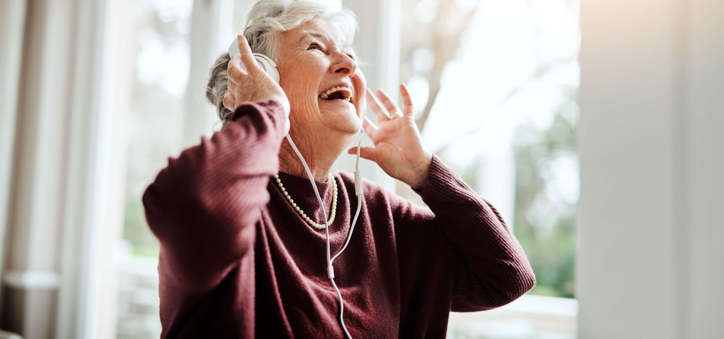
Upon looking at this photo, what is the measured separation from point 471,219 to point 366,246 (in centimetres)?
24

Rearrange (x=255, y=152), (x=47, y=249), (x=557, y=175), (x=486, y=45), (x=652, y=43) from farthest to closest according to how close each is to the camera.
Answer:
(x=557, y=175), (x=486, y=45), (x=47, y=249), (x=652, y=43), (x=255, y=152)

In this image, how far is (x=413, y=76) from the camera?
308cm

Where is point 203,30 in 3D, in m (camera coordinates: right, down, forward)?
(-0.68, -0.60, 2.15)

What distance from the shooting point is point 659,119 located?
1.04 m

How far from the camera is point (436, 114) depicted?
7.80ft

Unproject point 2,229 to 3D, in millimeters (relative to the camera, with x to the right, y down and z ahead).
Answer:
(-1845, 310, 2551)

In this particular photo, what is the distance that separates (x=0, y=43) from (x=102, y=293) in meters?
1.40

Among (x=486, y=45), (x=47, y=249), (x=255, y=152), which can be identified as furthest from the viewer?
(x=486, y=45)

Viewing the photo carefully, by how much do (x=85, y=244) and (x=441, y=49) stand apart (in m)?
2.27

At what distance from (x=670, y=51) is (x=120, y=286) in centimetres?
388

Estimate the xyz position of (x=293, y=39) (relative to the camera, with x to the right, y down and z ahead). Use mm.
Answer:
(-150, -287, 1095)

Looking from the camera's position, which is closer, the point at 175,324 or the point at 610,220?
the point at 175,324

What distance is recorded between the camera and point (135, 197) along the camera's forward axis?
4574 mm

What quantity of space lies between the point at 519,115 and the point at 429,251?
2518mm

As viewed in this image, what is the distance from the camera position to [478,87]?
2.91 m

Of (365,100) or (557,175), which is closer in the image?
(365,100)

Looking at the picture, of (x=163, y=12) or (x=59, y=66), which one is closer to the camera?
(x=59, y=66)

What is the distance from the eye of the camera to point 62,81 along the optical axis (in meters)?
2.61

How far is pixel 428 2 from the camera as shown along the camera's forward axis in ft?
10.1

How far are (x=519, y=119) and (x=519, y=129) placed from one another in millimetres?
1655

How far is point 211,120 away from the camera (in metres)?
2.08

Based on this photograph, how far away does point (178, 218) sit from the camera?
0.73m
